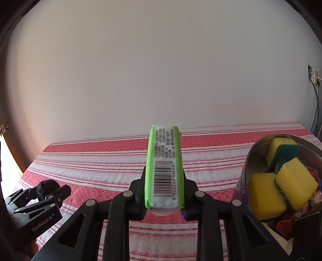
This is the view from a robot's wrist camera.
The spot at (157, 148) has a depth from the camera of nine centimetres.
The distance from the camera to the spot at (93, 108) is thirty-six centimetres.
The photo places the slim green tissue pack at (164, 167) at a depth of eight centimetres.
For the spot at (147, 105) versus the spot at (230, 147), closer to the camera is the spot at (230, 147).
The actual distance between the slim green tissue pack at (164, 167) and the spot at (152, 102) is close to twenty-eight centimetres.
